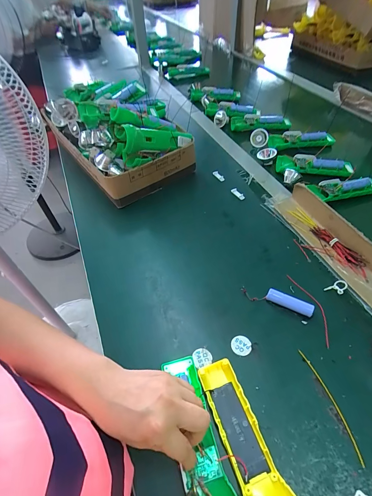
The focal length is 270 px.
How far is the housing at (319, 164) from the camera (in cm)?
61.8
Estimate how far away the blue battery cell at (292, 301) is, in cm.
40.0
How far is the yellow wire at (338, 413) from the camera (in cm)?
32.5
